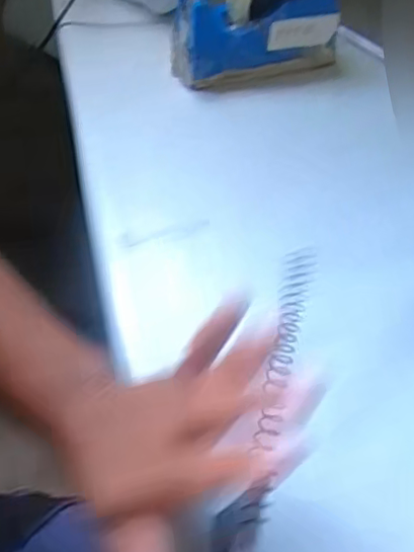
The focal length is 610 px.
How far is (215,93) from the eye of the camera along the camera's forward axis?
0.576 metres

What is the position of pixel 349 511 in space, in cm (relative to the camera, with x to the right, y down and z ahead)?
(8.2, 13.3, 36.9)

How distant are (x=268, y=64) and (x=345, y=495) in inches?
15.43

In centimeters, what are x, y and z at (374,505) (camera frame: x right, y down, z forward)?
(9.8, 13.3, 37.6)

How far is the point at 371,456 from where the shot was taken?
393 mm

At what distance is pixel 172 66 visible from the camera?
1.902 ft

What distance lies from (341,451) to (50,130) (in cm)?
80.0

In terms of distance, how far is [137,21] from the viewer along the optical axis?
637 mm

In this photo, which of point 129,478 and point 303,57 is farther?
point 303,57

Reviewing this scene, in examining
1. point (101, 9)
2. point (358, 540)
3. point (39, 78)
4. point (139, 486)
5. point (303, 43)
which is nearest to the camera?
point (139, 486)

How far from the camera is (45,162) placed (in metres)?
1.056

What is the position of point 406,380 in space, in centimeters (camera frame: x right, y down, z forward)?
(13.5, 6.9, 42.0)

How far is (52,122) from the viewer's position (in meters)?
1.001

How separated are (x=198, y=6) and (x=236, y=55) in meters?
0.058

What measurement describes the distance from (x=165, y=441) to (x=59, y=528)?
275 mm

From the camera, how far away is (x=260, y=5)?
0.542 m

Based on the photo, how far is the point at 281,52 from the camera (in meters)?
0.567

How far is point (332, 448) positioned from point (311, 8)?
391 millimetres

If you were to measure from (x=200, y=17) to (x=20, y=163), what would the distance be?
638 millimetres

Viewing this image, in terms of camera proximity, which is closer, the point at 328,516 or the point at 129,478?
the point at 129,478

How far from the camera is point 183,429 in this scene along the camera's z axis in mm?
261

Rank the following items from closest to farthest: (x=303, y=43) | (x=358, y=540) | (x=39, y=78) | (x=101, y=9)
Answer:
1. (x=358, y=540)
2. (x=303, y=43)
3. (x=101, y=9)
4. (x=39, y=78)

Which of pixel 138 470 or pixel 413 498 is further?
pixel 413 498
